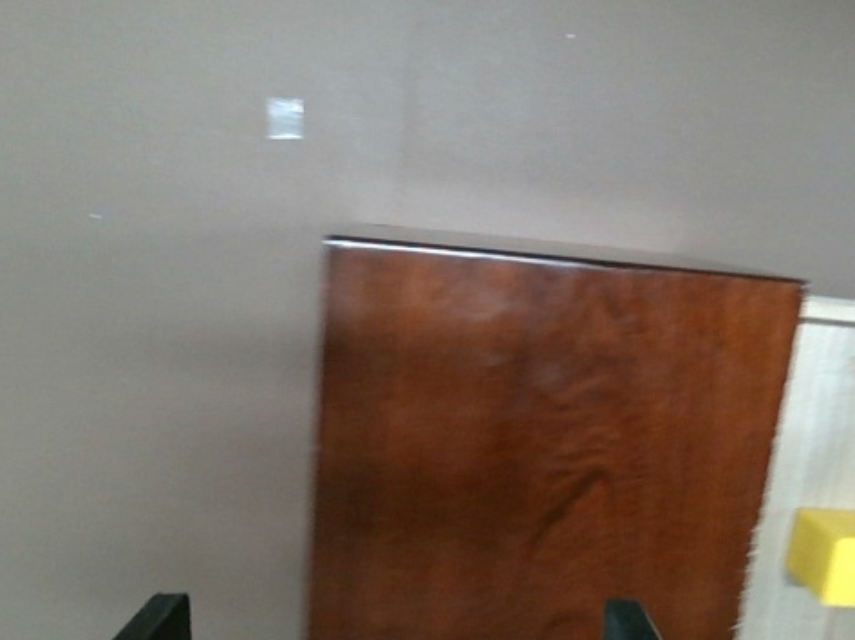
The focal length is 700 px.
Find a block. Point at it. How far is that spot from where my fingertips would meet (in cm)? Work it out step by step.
Where the fingertips would meet: at (399, 614), depth: about 16.4 cm
Block: at (845, 555), depth: about 45.8 cm
Ahead = object depth - fingertip depth = 45.8 - 16.4 = 29.4 cm
Right of the fingertips: about 27.5 cm
Down from the fingertips: about 7.4 cm
Straight-line distance = sqrt(ahead^2 + right^2 + down^2) = sqrt(29.4^2 + 27.5^2 + 7.4^2) = 40.9 cm
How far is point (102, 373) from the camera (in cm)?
56.8
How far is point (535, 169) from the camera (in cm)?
55.6
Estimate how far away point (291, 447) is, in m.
0.59
